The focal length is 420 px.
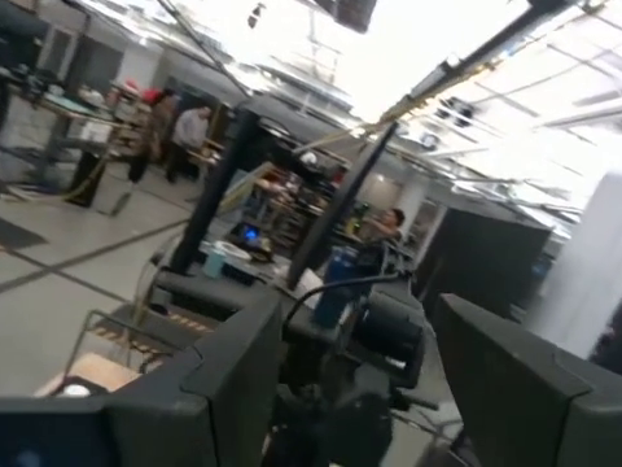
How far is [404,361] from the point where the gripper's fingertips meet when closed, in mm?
332

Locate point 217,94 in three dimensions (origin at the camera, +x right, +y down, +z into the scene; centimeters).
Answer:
(-114.1, -169.8, 515.3)

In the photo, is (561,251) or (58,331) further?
(561,251)

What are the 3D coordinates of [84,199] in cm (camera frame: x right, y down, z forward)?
(-224.0, -34.0, 420.7)

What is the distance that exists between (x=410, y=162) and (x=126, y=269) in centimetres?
333.4

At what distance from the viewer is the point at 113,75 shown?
4.835 meters

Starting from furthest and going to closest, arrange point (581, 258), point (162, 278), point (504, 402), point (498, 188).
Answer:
point (498, 188) > point (581, 258) > point (162, 278) > point (504, 402)

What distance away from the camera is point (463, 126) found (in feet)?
15.866

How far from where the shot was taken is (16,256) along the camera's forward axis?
278.6cm

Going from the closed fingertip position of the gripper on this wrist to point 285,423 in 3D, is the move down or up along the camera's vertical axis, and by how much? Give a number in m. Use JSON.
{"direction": "down", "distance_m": 0.171}

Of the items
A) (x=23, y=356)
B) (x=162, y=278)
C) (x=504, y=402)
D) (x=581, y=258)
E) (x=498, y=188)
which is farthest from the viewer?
(x=498, y=188)

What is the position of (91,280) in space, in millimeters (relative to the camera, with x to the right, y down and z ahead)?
(-1516, 327, 2926)

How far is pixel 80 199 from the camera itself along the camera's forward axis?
416.6cm

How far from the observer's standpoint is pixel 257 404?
0.079 metres

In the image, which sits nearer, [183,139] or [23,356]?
[23,356]

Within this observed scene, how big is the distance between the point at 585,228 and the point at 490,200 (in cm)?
114.0

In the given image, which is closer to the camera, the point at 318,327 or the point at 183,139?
the point at 318,327

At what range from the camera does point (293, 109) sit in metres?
5.066

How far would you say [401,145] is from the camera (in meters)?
5.012

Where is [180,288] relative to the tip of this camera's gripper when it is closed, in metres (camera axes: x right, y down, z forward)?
(-0.296, 0.100, 0.811)

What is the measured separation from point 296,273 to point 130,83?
15.761 ft

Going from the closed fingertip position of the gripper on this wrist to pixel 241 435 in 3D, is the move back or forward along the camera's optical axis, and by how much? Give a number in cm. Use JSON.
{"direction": "back", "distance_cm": 3.8}

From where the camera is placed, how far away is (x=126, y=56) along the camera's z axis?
4831mm

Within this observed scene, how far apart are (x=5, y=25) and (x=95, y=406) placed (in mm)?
4507

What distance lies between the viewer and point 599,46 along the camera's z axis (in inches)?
117.44

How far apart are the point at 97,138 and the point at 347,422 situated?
15.835 ft

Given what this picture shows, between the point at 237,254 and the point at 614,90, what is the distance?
3627 mm
